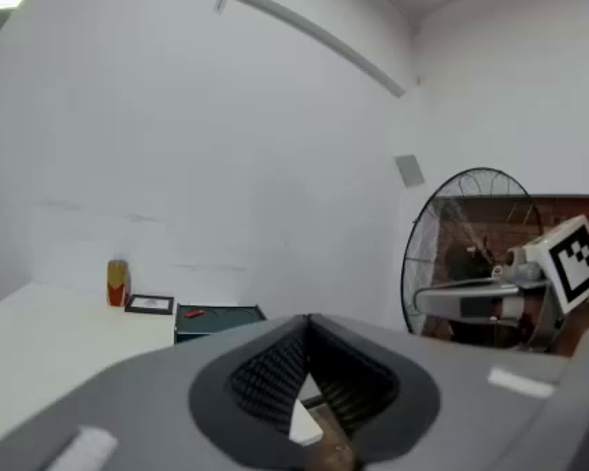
Operator: From where this photo was taken, how far away is the box at (218, 315)?
A. 34.4 centimeters
B. 54.0 centimeters
Robot: B. 54.0 centimeters
Operator: Does the camera see the point at (171, 155) from a shorter distance than the point at (328, 43)?
A. Yes
B. No
Robot: A. Yes
Operator: Which one is farther, camera-wise: the point at (297, 143) or the point at (471, 289)?
A. the point at (297, 143)
B. the point at (471, 289)
Robot: A. the point at (297, 143)
Operator: Estimate how far from the lens the point at (180, 222) is.
A. 136.2 centimeters
B. 66.6 centimeters
Robot: B. 66.6 centimeters
Operator: Is distance camera to the point at (219, 147) smaller than 40 centimeters?
A. Yes
B. No
Robot: B. No
Operator: If I'm looking through this camera, how far away is the point at (236, 185)?
A. 49.3 centimeters
B. 74.4 centimeters
C. 112.3 centimeters
Robot: B. 74.4 centimeters
